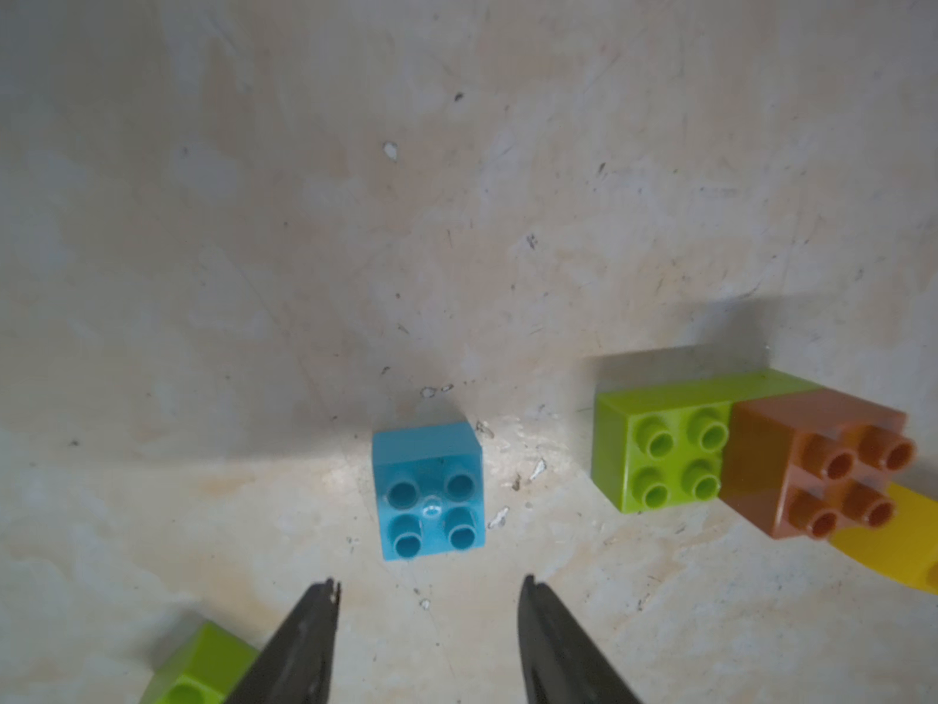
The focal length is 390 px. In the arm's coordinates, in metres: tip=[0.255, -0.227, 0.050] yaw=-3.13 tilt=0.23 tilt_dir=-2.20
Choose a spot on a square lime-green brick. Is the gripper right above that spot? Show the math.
Square lime-green brick: pixel (660, 433)
Where the gripper would land: (409, 552)
Error right in the picture ≈ 0.070 m
Error up in the picture ≈ 0.028 m
Picture right, in the arm's axes = (cos(yaw), sin(yaw)) = (cos(-3.13), sin(-3.13)) = (-1.000, -0.012)
Picture up, in the arm's axes = (-sin(yaw), cos(yaw)) = (0.012, -1.000)
Move = error right × picture right + error up × picture up = 0.070 × (-1.000, -0.012) + 0.028 × (0.012, -1.000) = (-0.070, -0.029) m
New position = tip + move = (0.255, -0.227) + (-0.070, -0.029) = (0.185, -0.256) m
Length of the move = √((-0.070)² + (-0.029)²) = 0.076 m
Lined up (within 0.02 m)? 0.076 ≥ 0.02, so no
